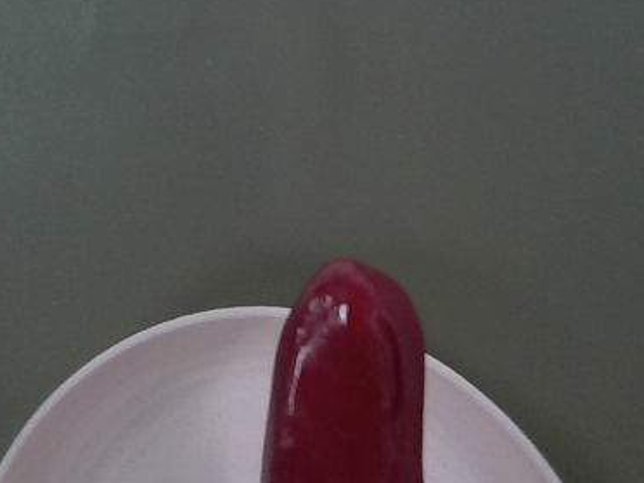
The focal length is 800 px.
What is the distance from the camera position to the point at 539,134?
0.268 m

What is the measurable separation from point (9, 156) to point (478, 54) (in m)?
0.179

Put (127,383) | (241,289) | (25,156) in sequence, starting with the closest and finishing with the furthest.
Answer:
(127,383), (241,289), (25,156)

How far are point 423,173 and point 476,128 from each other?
23mm

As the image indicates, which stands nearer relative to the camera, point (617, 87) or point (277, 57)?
point (617, 87)

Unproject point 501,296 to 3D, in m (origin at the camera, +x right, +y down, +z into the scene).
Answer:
(0.058, 0.018, 0.266)

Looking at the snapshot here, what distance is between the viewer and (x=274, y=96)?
0.937 ft

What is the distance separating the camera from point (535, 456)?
0.231 meters

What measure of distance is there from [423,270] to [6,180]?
16.1 cm

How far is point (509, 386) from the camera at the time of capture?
0.263m

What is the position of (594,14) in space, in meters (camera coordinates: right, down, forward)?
(0.091, -0.076, 0.268)

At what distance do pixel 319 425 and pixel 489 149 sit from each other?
159 millimetres

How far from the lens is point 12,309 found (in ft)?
0.972

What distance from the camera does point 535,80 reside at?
10.62 inches

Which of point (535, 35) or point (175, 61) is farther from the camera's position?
point (175, 61)

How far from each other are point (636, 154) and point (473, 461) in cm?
11.0

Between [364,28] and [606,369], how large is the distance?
0.139 m

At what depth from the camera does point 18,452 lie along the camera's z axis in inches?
10.16

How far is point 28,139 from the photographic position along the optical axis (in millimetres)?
302

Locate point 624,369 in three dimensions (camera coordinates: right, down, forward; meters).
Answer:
(0.094, 0.040, 0.258)

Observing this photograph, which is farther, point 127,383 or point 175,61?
point 175,61

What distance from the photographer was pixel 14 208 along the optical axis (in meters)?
0.300

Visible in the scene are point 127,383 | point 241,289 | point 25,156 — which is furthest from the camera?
point 25,156
